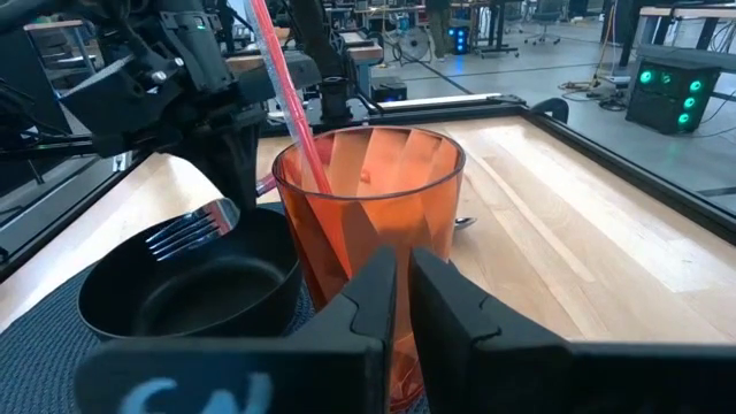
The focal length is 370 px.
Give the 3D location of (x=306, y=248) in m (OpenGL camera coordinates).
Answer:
(-0.025, -0.018, -0.155)

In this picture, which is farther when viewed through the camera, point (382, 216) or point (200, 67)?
point (200, 67)

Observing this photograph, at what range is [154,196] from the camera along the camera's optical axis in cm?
54.5

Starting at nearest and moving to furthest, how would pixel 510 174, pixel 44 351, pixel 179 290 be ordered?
1. pixel 44 351
2. pixel 179 290
3. pixel 510 174

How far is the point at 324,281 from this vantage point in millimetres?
157

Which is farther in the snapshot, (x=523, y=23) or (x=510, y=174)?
(x=523, y=23)

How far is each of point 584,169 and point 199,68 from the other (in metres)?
0.524

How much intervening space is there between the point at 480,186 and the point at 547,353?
49.2cm

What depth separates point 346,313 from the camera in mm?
65

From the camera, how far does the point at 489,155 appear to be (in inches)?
23.88

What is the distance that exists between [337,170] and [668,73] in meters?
3.783

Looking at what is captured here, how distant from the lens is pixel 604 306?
0.996ft

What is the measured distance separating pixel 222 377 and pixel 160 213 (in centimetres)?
53.0

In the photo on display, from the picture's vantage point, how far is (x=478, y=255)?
1.236ft

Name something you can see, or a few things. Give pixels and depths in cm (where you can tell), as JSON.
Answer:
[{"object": "orange cup", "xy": [368, 207], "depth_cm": 13.8}, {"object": "pink straw", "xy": [282, 93]}]

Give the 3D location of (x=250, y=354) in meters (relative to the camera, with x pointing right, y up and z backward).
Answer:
(-0.011, -0.014, -0.034)

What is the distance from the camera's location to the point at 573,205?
1.488 feet

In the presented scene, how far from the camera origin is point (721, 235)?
0.377 m
